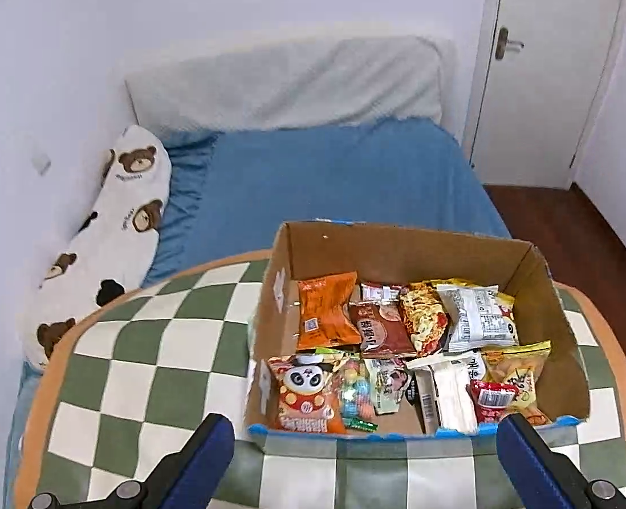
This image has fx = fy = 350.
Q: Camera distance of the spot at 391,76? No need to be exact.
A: 142 centimeters.
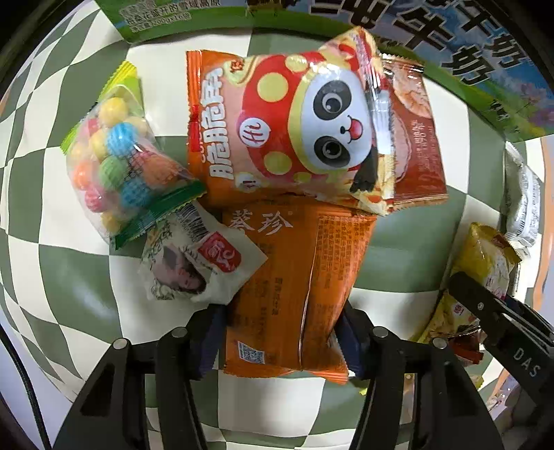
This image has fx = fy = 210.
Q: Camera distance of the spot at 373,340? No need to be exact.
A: 7 centimeters.
